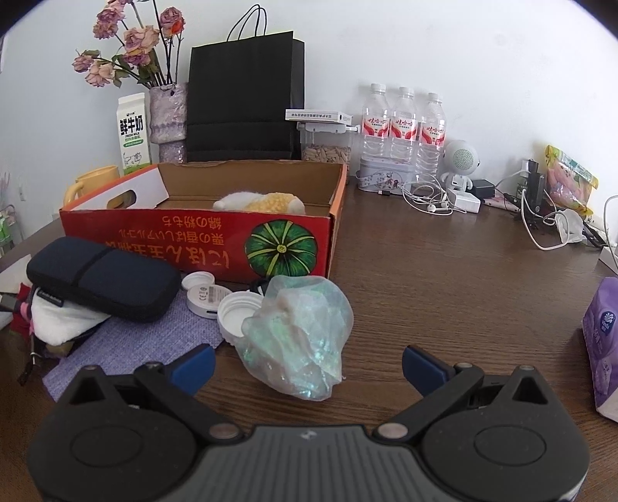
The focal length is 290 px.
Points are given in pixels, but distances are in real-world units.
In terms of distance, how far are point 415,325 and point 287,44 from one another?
1.760ft

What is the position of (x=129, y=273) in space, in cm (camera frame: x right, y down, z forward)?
(-13.2, -0.4, 18.1)

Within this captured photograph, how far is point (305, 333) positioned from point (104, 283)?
5.77 inches

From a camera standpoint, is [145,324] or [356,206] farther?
[356,206]

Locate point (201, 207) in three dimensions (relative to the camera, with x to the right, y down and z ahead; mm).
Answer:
(-171, -112, 419)

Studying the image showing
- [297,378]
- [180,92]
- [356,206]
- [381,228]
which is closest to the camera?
[297,378]

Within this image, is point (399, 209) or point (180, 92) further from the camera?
point (180, 92)

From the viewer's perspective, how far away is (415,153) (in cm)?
54.6

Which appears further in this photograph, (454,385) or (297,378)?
(297,378)

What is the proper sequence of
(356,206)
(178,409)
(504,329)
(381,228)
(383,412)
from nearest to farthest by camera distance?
(178,409)
(383,412)
(504,329)
(381,228)
(356,206)

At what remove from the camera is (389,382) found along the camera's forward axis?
170 millimetres

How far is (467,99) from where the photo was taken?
0.486 m

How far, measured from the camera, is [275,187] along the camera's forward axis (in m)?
0.419

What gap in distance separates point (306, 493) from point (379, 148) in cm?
62.0

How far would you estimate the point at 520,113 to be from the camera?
45.9 centimetres

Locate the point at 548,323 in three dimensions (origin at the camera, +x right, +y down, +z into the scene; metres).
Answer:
(0.242, 0.046, 0.215)

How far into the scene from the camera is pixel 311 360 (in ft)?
0.422

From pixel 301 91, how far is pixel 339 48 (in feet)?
0.468

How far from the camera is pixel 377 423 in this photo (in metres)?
0.145

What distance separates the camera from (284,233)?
0.215 metres

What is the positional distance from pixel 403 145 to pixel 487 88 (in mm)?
274

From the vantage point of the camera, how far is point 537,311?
231mm

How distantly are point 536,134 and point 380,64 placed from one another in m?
0.419
